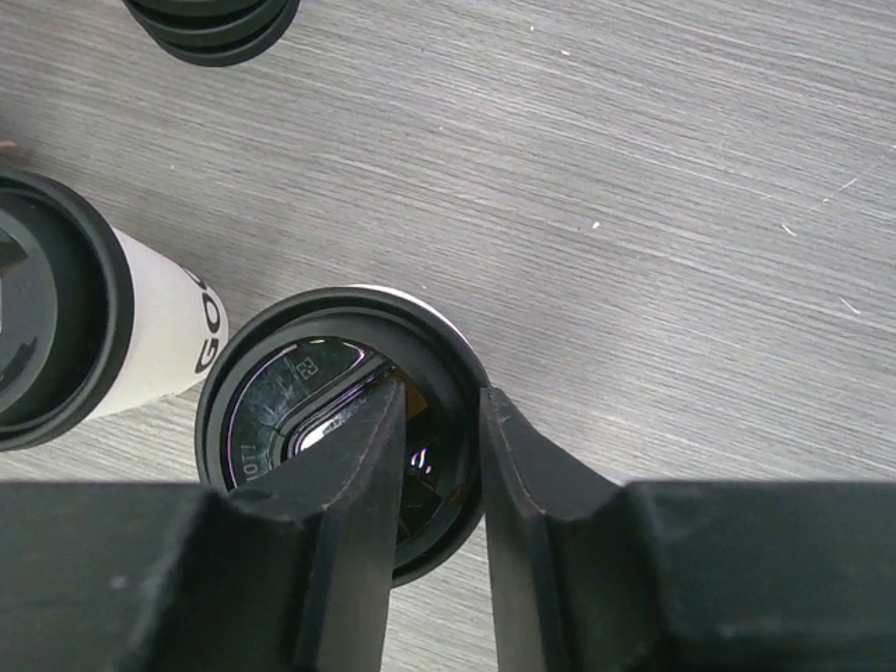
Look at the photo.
Is my end effector aligned on the black lid at (51, 314) inside 50 mm? (Y/N)
Answer:
N
Teleop check — nudging the hand 10 mm forward, would it still be short of the black lid at (51, 314)? (Y/N)
Answer:
Y
